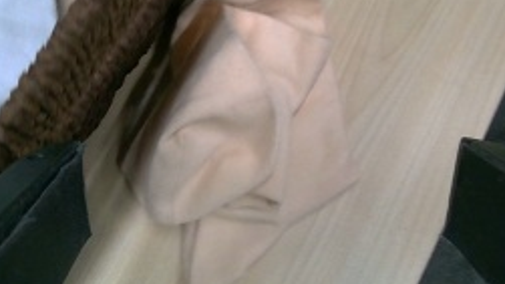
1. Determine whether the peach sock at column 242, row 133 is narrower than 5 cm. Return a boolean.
false
